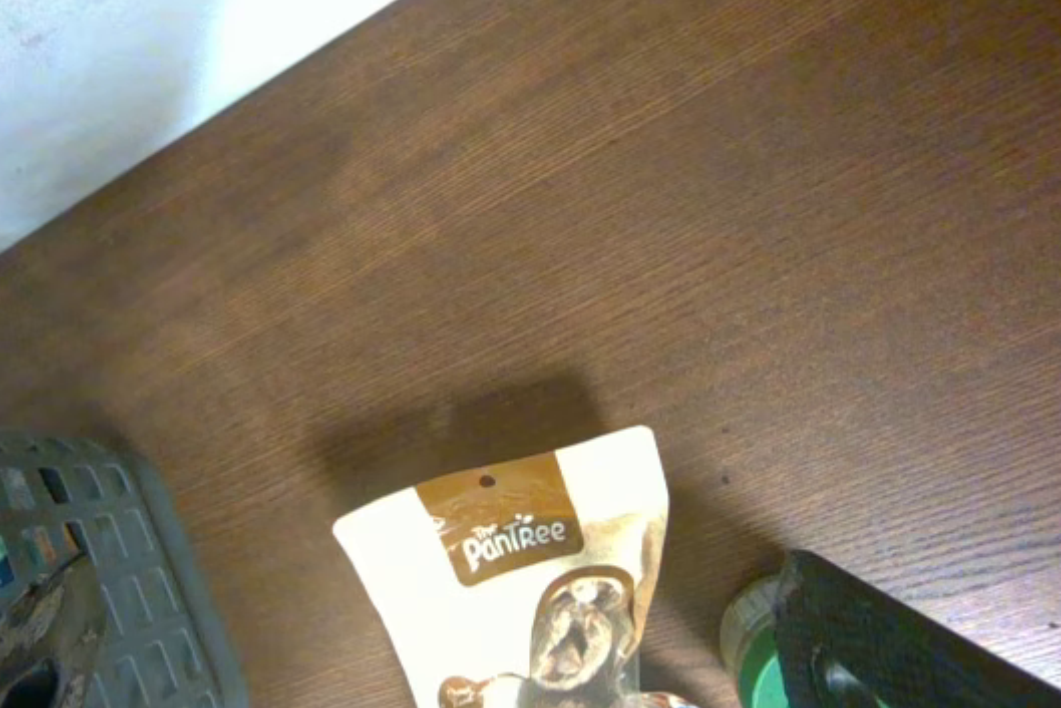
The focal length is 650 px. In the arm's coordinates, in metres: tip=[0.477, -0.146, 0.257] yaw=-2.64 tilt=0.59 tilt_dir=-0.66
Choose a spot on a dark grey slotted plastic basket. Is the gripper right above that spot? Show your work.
Dark grey slotted plastic basket: at (33, 496)
Going straight down, the gripper lands at: (566, 468)
Gap right in the picture ≈ -0.252 m
Gap up in the picture ≈ -0.016 m
Picture right, in the arm's axes = (cos(yaw), sin(yaw)) = (cos(-2.64), sin(-2.64)) = (-0.877, -0.481)
Picture up, in the arm's axes = (-sin(yaw), cos(yaw)) = (0.481, -0.877)
Move = gap right × picture right + gap up × picture up = -0.252 × (-0.877, -0.481) + (-0.016) × (0.481, -0.877) = (0.213, 0.135) m
Goal = tip + move = (0.477, -0.146) + (0.213, 0.135) = (0.690, -0.011) m
Distance to move = √(0.213² + 0.135²) = 0.252 m
Lined up (within 0.02 m)? 0.252 ≥ 0.02, so no
